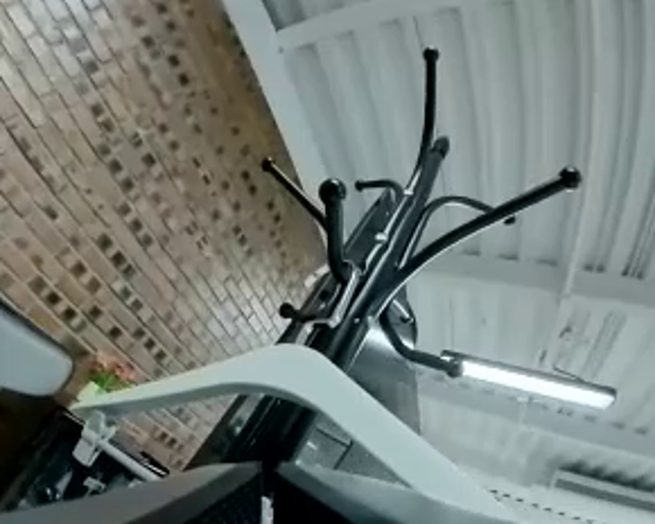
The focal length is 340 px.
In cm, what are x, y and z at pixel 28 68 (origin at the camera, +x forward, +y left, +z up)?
(64.5, 75.8, 54.4)

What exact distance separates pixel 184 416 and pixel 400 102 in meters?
1.711

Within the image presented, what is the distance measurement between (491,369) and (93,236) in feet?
7.120

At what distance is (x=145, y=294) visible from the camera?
1.034 metres

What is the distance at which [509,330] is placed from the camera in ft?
7.444

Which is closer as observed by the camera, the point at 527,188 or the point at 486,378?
the point at 527,188

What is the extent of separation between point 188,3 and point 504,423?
3824mm

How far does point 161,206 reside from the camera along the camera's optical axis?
3.479 feet

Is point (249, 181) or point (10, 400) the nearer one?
point (10, 400)

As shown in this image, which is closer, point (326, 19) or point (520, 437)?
point (326, 19)

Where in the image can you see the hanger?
[299,389]

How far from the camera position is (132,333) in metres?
0.995

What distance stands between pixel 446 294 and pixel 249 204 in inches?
60.86

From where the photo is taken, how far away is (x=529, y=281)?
179.7cm

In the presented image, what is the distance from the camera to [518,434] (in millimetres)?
2987

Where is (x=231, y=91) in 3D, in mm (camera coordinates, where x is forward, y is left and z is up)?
(1264, 360, 684)

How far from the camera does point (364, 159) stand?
76.26 inches

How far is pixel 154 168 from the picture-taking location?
102.7 centimetres
